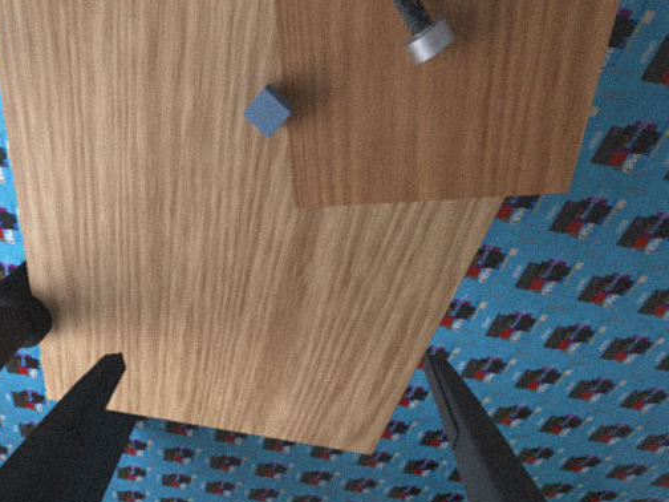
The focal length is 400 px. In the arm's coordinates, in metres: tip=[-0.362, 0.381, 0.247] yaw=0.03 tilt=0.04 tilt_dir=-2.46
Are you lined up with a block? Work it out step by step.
Block: at (268, 110)
Going straight down, the gripper lands at: (302, 132)
Offset right in the picture ~ -0.028 m
Offset up in the picture ~ 0.027 m
Picture right, in the arm's axes = (cos(yaw), sin(yaw)) = (cos(0.03), sin(0.03)) = (1.000, 0.030)
Picture up, in the arm's axes = (-sin(yaw), cos(yaw)) = (-0.030, 1.000)
Move = offset right * picture right + offset up * picture up = -0.028 * (1.000, 0.030) + 0.027 * (-0.030, 1.000) = (-0.029, 0.026) m
Goal = tip + move = (-0.362, 0.381) + (-0.029, 0.026) = (-0.391, 0.407) m
Length of the move = sqrt((-0.029)**2 + 0.026**2) = 0.039 m
Lined up (within 0.02 m)? 0.039 >= 0.02, so no
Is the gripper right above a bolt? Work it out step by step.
Bolt: at (417, 17)
Going straight down, the gripper lands at: (302, 132)
Offset right in the picture ~ 0.093 m
Offset up in the picture ~ 0.098 m
Picture right, in the arm's axes = (cos(yaw), sin(yaw)) = (cos(0.03), sin(0.03)) = (1.000, 0.030)
Picture up, in the arm's axes = (-sin(yaw), cos(yaw)) = (-0.030, 1.000)
Move = offset right * picture right + offset up * picture up = 0.093 * (1.000, 0.030) + 0.098 * (-0.030, 1.000) = (0.090, 0.101) m
Goal = tip + move = (-0.362, 0.381) + (0.090, 0.101) = (-0.272, 0.482) m
Length of the move = sqrt(0.090**2 + 0.101**2) = 0.135 m
Lined up (within 0.02 m)? 0.135 >= 0.02, so no
